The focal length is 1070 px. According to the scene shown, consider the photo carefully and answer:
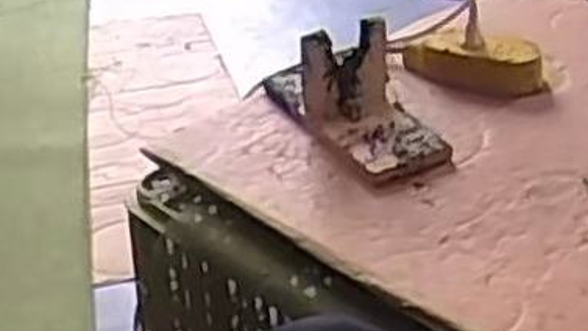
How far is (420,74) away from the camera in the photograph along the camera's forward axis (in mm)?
1011

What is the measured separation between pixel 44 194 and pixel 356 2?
2.563 ft

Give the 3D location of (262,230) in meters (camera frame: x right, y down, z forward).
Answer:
(-0.025, 0.052, 0.852)

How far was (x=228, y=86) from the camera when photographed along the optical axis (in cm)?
174.9

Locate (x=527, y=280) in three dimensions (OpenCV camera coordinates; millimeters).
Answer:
(169, 83, 766)

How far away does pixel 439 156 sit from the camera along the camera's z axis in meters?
0.902

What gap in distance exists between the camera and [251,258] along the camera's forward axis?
83.6 centimetres

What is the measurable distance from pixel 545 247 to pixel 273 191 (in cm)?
22.4

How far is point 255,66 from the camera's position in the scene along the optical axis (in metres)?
1.830

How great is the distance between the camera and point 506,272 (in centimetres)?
77.7

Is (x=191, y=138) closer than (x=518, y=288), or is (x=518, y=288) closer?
(x=518, y=288)

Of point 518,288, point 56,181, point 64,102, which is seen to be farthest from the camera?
point 64,102

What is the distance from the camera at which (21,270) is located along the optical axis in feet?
4.369

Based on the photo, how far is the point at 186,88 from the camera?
5.690 ft

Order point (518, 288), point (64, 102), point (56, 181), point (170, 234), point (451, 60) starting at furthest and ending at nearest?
point (64, 102)
point (56, 181)
point (451, 60)
point (170, 234)
point (518, 288)

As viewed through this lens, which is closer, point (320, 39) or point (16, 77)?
point (320, 39)

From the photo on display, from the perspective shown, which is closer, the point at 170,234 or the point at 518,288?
the point at 518,288

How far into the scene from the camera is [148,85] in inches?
68.68

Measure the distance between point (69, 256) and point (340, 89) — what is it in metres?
0.558

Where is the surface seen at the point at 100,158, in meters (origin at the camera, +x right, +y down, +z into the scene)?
(-0.278, -0.009, 1.559)

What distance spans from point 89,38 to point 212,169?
103.0cm

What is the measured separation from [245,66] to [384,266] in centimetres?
108.8

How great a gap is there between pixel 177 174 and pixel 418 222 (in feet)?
0.726
